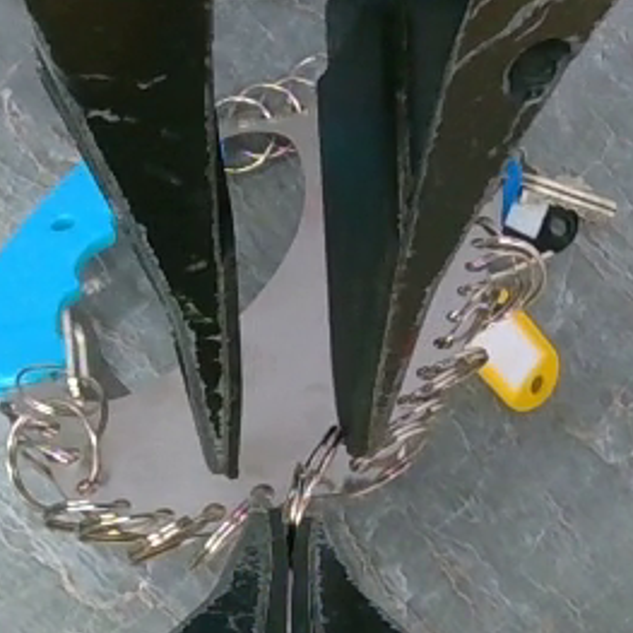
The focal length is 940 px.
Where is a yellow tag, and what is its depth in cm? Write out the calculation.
Position in the image: (516, 364)
Edges: (490, 385), (546, 340)
Span in pixels = sqrt((546 - 490)^2 + (385 - 340)^2) = 72 px
True span ≈ 2.1 cm
Distance from the camera = focal length * true span / span in pixels = 940 * 2.1 / 72 = 27.4 cm
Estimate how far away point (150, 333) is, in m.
0.27
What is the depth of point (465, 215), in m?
0.13
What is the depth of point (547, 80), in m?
0.11
